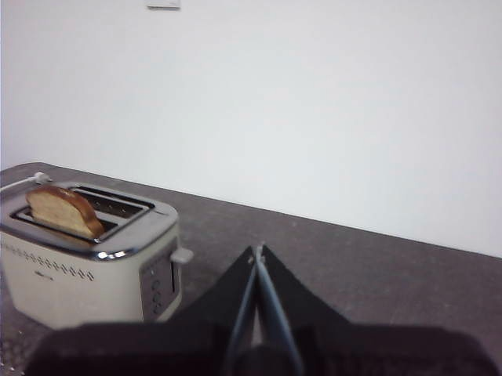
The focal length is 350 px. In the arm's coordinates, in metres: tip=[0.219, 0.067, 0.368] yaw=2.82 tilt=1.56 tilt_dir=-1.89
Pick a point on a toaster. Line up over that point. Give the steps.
Toaster: pixel (87, 262)
Spot straight below the gripper: below the picture
Error right in the picture ≈ -0.183 m
Error up in the picture ≈ 0.255 m
Picture right, in the arm's axes = (cos(yaw), sin(yaw)) = (cos(2.82), sin(2.82)) = (-0.949, 0.316)
Picture up, in the arm's axes = (-sin(yaw), cos(yaw)) = (-0.316, -0.949)
Move = error right × picture right + error up × picture up = -0.183 × (-0.949, 0.316) + 0.255 × (-0.316, -0.949) = (0.093, -0.300) m
Goal = tip + move = (0.219, 0.067) + (0.093, -0.300) = (0.312, -0.233) m
Length of the move = √(0.093² + (-0.300)²) = 0.314 m
Lined up before moving (within 0.02 m)? 0.314 ≥ 0.02, so no
